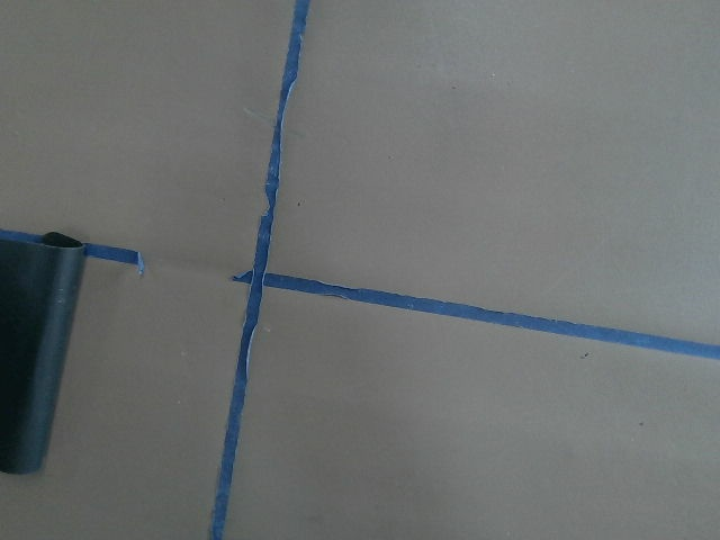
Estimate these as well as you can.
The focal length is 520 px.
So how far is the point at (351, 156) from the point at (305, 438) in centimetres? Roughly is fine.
21 cm

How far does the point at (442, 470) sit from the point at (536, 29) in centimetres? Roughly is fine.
32 cm

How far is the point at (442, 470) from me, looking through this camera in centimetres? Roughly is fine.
38 cm

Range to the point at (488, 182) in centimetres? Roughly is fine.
37 cm

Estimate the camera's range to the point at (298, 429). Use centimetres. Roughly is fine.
38 cm

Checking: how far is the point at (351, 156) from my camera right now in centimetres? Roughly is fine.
37 cm

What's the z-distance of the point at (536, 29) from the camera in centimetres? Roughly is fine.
36 cm

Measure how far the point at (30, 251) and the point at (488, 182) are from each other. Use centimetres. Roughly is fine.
33 cm

